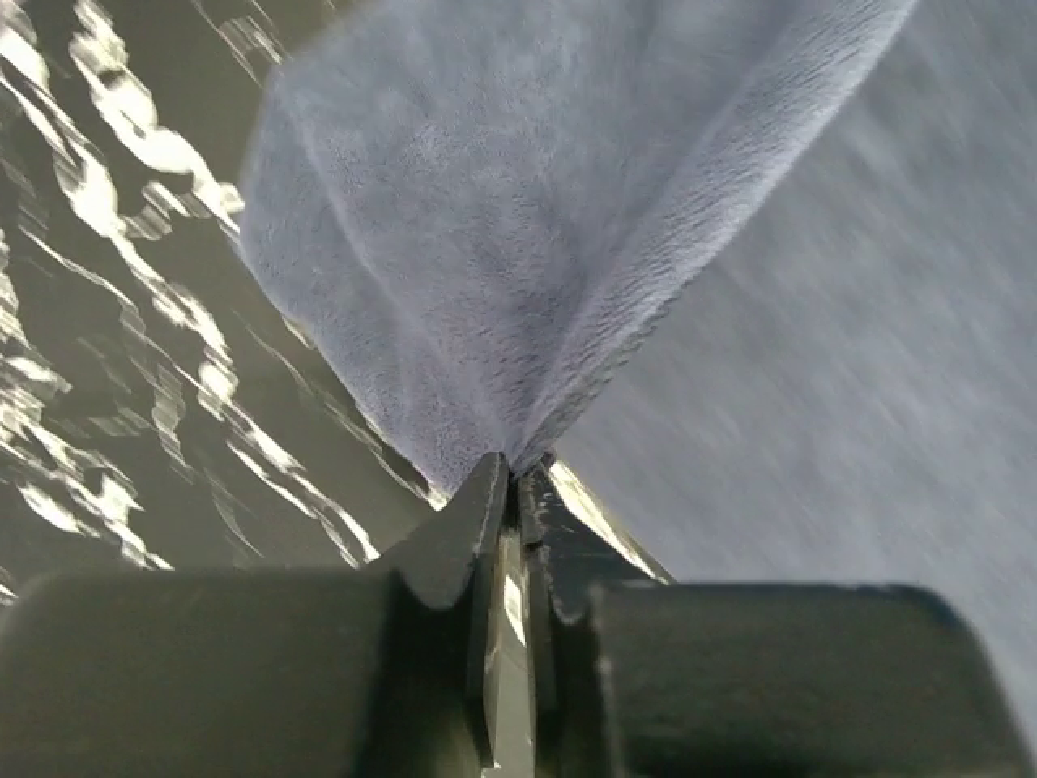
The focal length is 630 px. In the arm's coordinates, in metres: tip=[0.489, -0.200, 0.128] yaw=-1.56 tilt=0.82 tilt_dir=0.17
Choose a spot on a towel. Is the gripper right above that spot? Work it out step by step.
Towel: pixel (488, 187)
Where the gripper would land: (563, 426)
Offset right in the picture: about -0.026 m
Offset up in the picture: about 0.091 m
Picture right, in the arm's axes = (cos(yaw), sin(yaw)) = (cos(-1.56), sin(-1.56)) = (0.011, -1.000)
Picture up, in the arm's axes = (-sin(yaw), cos(yaw)) = (1.000, 0.011)
Move = offset right * picture right + offset up * picture up = -0.026 * (0.011, -1.000) + 0.091 * (1.000, 0.011) = (0.091, 0.027) m
Target = tip + move = (0.489, -0.200) + (0.091, 0.027) = (0.580, -0.173) m
Distance to move = sqrt(0.091^2 + 0.027^2) = 0.095 m
Lined up (within 0.02 m)? 0.095 >= 0.02, so no
